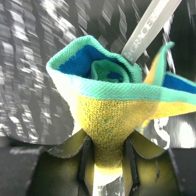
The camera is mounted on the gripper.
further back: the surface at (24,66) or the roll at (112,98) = surface at (24,66)
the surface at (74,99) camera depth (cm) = 8
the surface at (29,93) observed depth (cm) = 40
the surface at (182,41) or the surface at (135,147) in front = surface at (135,147)
